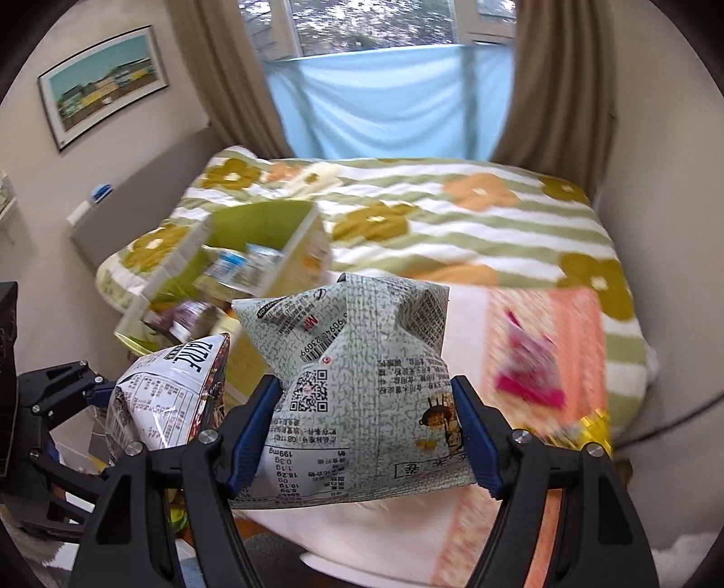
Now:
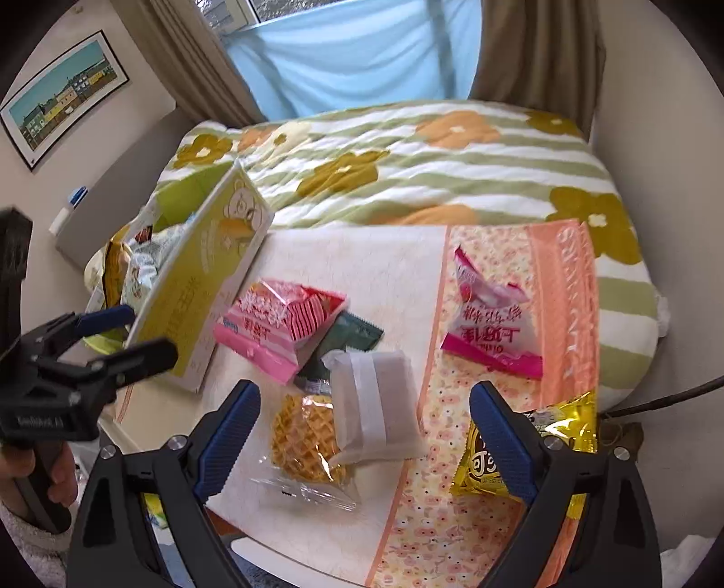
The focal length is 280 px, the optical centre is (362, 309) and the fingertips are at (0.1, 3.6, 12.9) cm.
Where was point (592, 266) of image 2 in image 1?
[600, 325]
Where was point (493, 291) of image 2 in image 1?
[534, 342]
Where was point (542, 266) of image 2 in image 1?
[562, 323]
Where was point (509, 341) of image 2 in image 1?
[544, 380]
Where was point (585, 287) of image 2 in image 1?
[595, 340]
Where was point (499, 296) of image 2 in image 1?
[538, 346]
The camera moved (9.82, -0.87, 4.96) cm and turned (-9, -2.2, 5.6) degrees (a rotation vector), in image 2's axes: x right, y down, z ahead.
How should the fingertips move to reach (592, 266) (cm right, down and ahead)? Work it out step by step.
In image 1: (600, 325)
Lens distortion: too large to triangulate
Estimated depth ≈ 21.0 cm
Right of the camera ≈ 23.4 cm
Down from the camera ≈ -4.3 cm
From the fingertips = (right, down, depth) - fingertips = (23.4, -4.3, 21.0) - (0.1, 3.6, 12.9) = (23.3, -7.9, 8.1) cm
Is that point where the fingertips would close? no
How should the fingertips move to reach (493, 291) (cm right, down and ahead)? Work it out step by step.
In image 1: (534, 342)
Lens distortion: too large to triangulate
Estimated depth ≈ 21.9 cm
Right of the camera ≈ 11.2 cm
Down from the camera ≈ -1.5 cm
From the fingertips = (right, down, depth) - fingertips = (11.2, -1.5, 21.9) - (0.1, 3.6, 12.9) = (11.1, -5.1, 9.0) cm
Is that point where the fingertips would close? no
